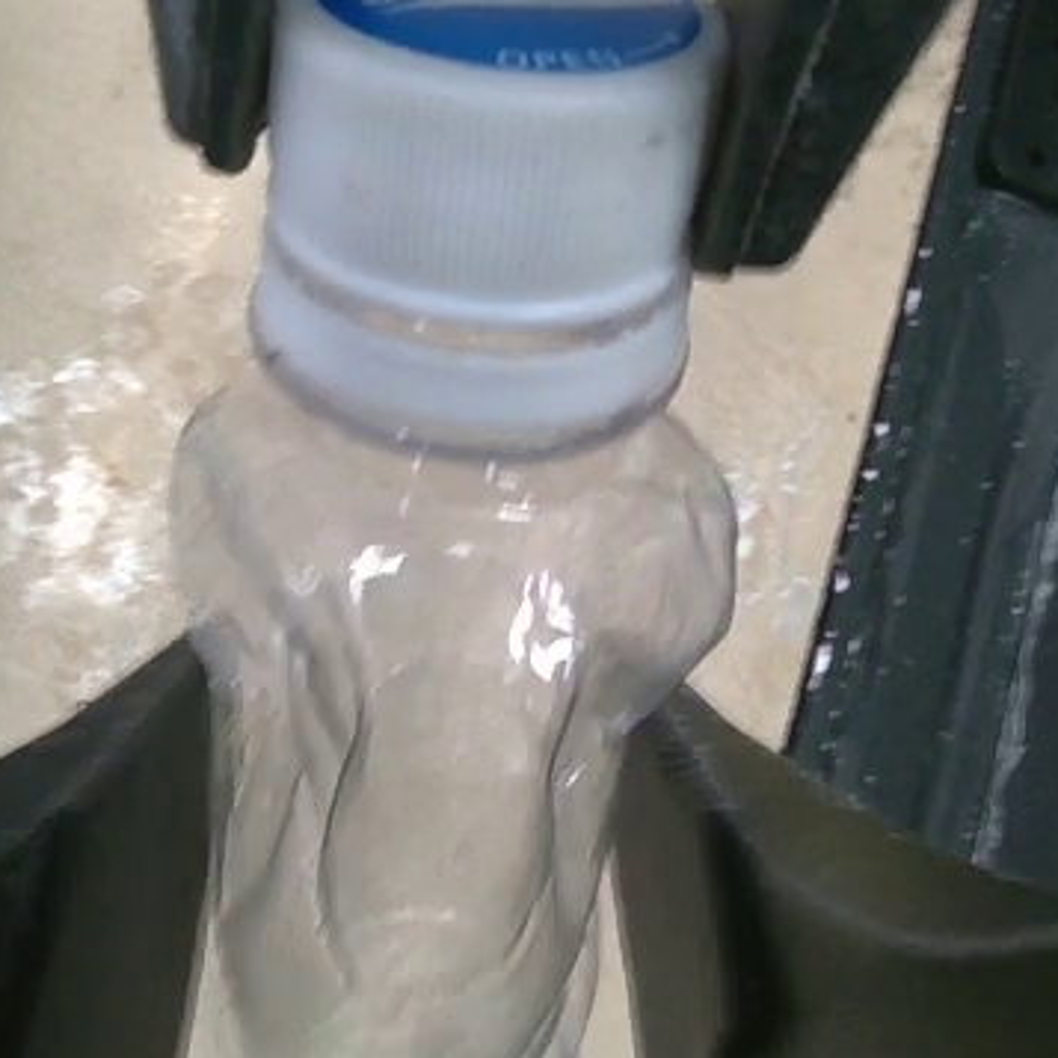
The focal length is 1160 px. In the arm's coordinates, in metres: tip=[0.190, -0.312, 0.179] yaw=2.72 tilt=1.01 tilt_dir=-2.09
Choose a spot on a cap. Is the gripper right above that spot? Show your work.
Cap: pixel (487, 96)
Going straight down, the gripper lands at: (411, 650)
Error right in the picture ≈ -0.005 m (measured parallel to the ground, though from here the point appears right of the landing spot)
Error up in the picture ≈ 0.032 m
Picture right, in the arm's axes = (cos(yaw), sin(yaw)) = (cos(2.72), sin(2.72)) = (-0.912, 0.409)
Picture up, in the arm's axes = (-sin(yaw), cos(yaw)) = (-0.409, -0.912)
Move = error right * picture right + error up * picture up = -0.005 * (-0.912, 0.409) + 0.032 * (-0.409, -0.912) = (-0.009, -0.031) m
New position = tip + move = (0.190, -0.312) + (-0.009, -0.031) = (0.181, -0.343) m
Length of the move = sqrt((-0.009)^2 + (-0.031)^2) = 0.032 m
Lined up (within 0.02 m)? 0.032 >= 0.02, so no
